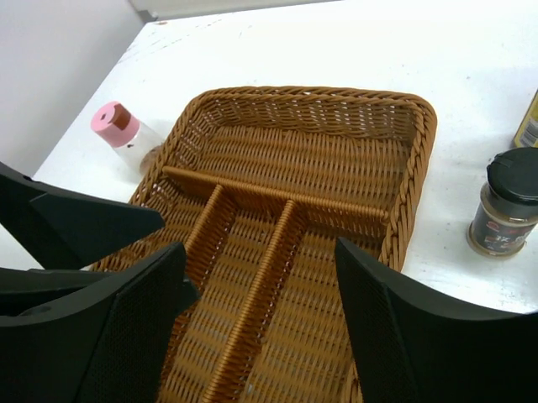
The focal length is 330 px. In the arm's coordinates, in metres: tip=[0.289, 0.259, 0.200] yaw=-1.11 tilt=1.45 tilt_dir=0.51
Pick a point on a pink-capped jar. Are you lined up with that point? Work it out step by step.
Pink-capped jar: at (131, 138)
Going straight down, the gripper lands at: (338, 326)
Error right in the picture ≈ -0.214 m
Error up in the picture ≈ 0.227 m
Picture right, in the arm's axes = (cos(yaw), sin(yaw)) = (cos(-1.11), sin(-1.11)) = (0.445, -0.896)
Picture up, in the arm's axes = (-sin(yaw), cos(yaw)) = (0.896, 0.445)
Move = error right × picture right + error up × picture up = -0.214 × (0.445, -0.896) + 0.227 × (0.896, 0.445) = (0.108, 0.293) m
Goal = tip + move = (0.289, 0.259) + (0.108, 0.293) = (0.397, 0.552) m
Length of the move = √(0.108² + 0.293²) = 0.312 m
Lined up (within 0.02 m)? 0.312 ≥ 0.02, so no
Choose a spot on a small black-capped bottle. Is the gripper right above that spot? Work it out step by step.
Small black-capped bottle: at (507, 213)
Going straight down, the gripper lands at: (338, 326)
Error right in the picture ≈ 0.129 m
Error up in the picture ≈ 0.042 m
Picture right, in the arm's axes = (cos(yaw), sin(yaw)) = (cos(-1.11), sin(-1.11)) = (0.445, -0.896)
Picture up, in the arm's axes = (-sin(yaw), cos(yaw)) = (0.896, 0.445)
Move = error right × picture right + error up × picture up = 0.129 × (0.445, -0.896) + 0.042 × (0.896, 0.445) = (0.095, -0.097) m
Goal = tip + move = (0.289, 0.259) + (0.095, -0.097) = (0.384, 0.162) m
Length of the move = √(0.095² + (-0.097)²) = 0.136 m
Lined up (within 0.02 m)? 0.136 ≥ 0.02, so no
